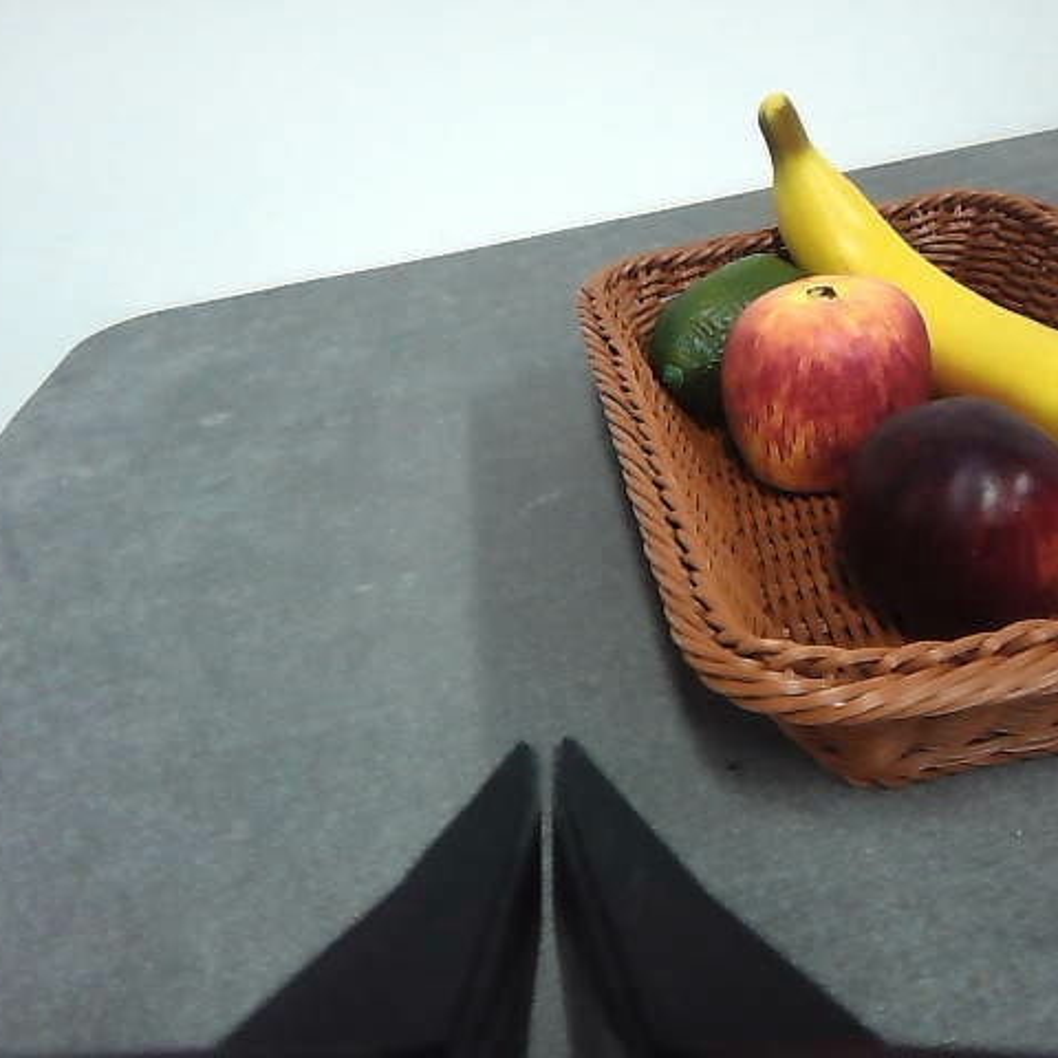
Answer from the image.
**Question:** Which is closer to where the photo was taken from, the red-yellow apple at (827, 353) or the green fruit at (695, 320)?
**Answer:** red-yellow apple

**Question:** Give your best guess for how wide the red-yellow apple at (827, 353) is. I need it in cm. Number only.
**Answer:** 6.6

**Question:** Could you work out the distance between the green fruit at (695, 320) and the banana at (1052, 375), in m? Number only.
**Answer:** 0.126

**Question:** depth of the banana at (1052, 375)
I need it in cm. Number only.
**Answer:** 31.9

